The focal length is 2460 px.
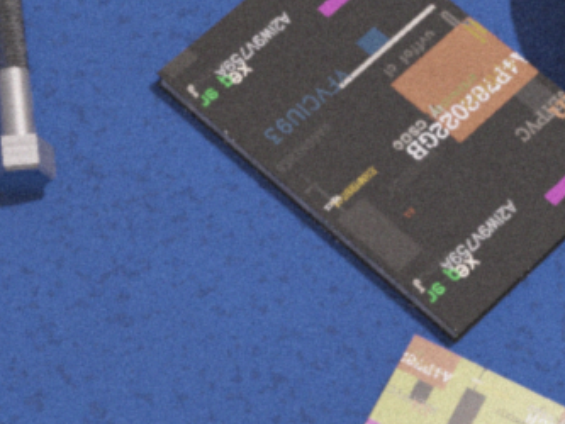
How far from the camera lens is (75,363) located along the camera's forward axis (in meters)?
1.00

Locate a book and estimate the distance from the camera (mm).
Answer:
(401, 126), 1053 mm

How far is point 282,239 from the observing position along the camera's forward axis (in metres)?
1.03

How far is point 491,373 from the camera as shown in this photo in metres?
1.00

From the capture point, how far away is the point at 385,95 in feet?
3.48

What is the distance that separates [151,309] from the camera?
101.4cm

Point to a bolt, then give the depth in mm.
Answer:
[17, 141], 1019 mm

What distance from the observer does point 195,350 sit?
1.01 m

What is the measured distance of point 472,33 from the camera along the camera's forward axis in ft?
3.54
